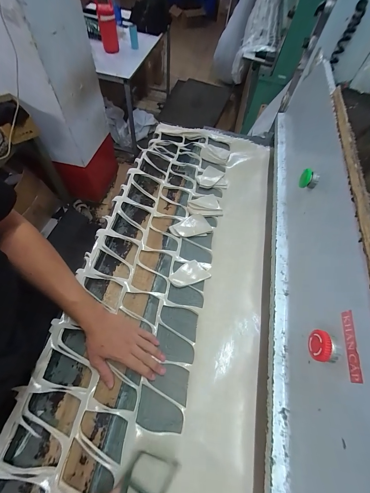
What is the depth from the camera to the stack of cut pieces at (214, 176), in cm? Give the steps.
Edge pixels: (196, 181), (227, 181)
Physical size across the view ≈ 10.5 cm
Apparent size = 227 - 196 = 31 px
Focal length ≈ 210 px
Depth = focal length * physical size / apparent size = 210 * 10.5 / 31 = 71.1 cm
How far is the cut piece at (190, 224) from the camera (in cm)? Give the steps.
Edge pixels: (171, 232), (206, 219)
Physical size across the view ≈ 10.9 cm
Apparent size = sqrt((206 - 171)^2 + (232 - 219)^2) = 37 px
Depth = focal length * physical size / apparent size = 210 * 10.9 / 37 = 61.9 cm
